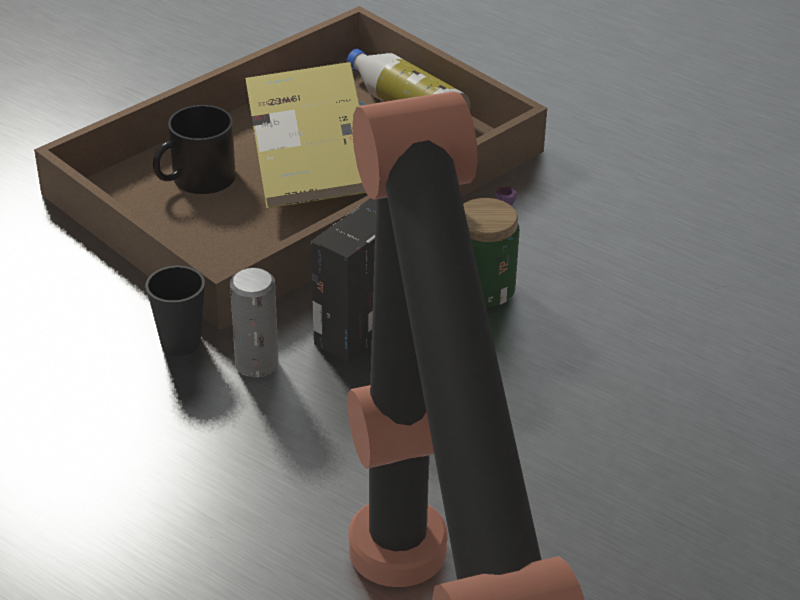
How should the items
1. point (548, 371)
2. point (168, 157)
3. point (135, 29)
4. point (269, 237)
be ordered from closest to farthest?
point (548, 371) → point (269, 237) → point (168, 157) → point (135, 29)

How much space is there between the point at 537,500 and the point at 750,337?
40.6 centimetres

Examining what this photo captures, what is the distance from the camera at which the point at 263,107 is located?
7.450ft

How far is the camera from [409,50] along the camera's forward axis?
2.484 metres

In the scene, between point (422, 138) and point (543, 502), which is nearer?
point (422, 138)

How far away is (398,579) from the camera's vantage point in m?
1.715

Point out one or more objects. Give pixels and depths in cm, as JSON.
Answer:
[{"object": "book", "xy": [305, 134], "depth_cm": 224.0}, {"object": "can", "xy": [254, 322], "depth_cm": 192.3}]

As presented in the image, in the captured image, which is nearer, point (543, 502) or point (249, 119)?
point (543, 502)

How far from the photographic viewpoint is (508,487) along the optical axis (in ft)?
3.803

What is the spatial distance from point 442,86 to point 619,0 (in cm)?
50.8

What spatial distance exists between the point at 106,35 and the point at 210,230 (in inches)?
22.33

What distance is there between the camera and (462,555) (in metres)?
1.137

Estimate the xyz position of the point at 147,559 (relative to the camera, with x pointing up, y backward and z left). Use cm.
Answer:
(-27.9, -175.3, 27.2)

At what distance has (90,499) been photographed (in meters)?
1.821

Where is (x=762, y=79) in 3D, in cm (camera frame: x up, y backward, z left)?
(34.4, -253.9, -56.5)

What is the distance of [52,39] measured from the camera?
8.547 feet

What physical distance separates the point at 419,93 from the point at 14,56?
0.667 meters

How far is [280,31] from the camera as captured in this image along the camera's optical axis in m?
2.635
